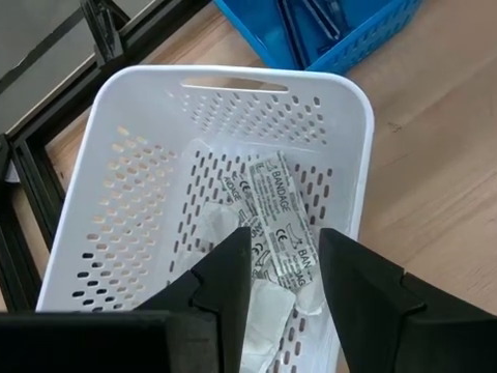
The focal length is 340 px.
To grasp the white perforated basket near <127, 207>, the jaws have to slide left.
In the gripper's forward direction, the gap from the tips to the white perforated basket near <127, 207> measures 10 cm.
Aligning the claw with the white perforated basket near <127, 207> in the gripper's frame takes 9 cm left and 3 cm down.
